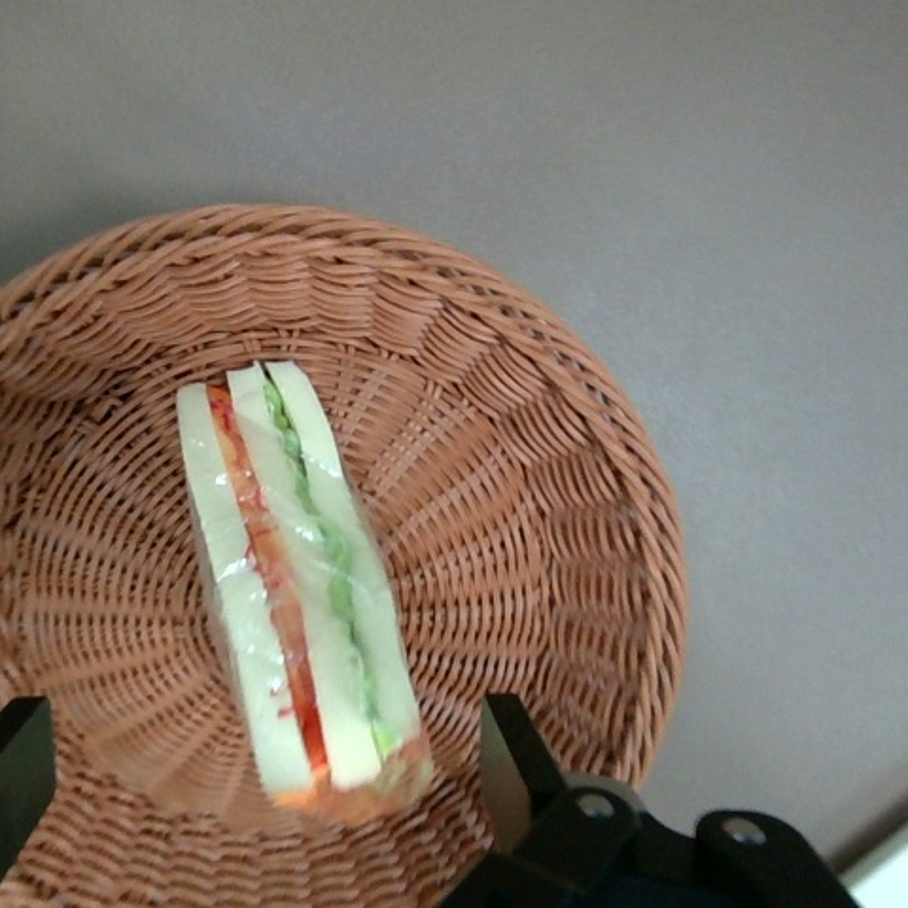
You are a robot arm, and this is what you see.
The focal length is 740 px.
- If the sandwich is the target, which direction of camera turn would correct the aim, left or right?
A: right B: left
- B
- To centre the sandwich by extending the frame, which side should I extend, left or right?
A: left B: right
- A
